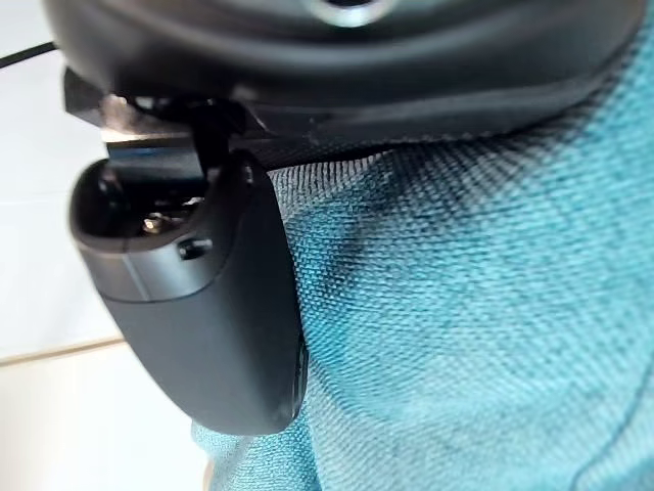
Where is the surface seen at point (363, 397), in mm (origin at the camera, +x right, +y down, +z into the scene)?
(6, 32, 67)

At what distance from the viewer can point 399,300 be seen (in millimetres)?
59

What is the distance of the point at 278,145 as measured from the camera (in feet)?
0.207

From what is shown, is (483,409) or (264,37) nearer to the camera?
(264,37)

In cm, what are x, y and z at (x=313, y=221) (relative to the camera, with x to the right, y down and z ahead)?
(-0.5, -0.6, 7.0)

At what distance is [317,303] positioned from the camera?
70mm

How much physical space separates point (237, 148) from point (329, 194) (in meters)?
0.021

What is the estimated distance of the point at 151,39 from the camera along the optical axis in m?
0.033

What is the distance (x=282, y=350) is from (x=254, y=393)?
0.42 inches

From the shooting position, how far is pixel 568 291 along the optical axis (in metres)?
0.042

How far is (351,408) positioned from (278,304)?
0.097ft

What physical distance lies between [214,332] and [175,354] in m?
0.012

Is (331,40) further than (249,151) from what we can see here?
No

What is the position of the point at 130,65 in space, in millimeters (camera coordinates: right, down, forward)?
(-28, -25, 41)

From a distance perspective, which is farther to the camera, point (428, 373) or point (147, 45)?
point (428, 373)

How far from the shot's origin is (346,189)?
0.211ft

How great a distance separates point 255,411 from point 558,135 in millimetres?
78

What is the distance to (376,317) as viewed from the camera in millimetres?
61

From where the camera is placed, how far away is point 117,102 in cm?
5.1

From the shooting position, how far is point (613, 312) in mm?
39

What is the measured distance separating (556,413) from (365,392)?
3.4 cm
